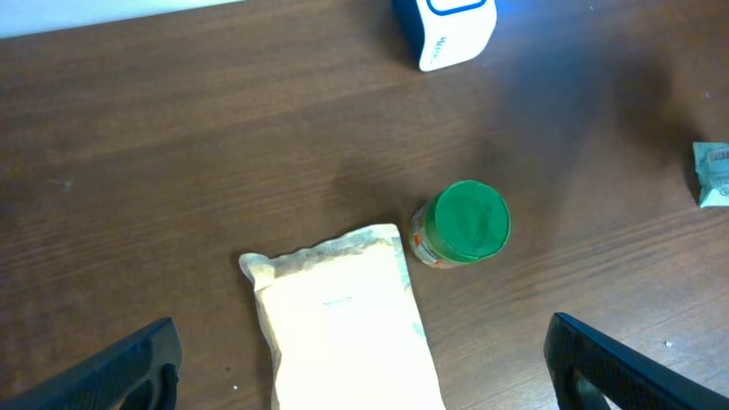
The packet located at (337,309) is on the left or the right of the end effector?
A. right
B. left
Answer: B
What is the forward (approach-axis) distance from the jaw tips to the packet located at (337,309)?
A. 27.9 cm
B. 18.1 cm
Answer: B
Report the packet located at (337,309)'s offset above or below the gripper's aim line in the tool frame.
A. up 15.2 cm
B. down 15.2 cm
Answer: B
